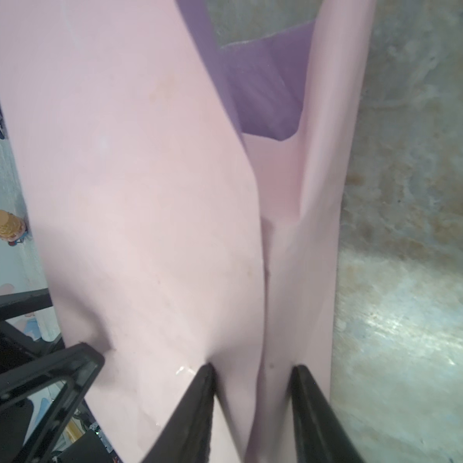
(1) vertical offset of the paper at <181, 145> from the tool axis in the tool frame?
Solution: Up: 76 millimetres.
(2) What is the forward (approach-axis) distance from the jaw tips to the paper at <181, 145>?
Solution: About 8 millimetres.
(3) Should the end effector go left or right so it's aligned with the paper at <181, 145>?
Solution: Left.
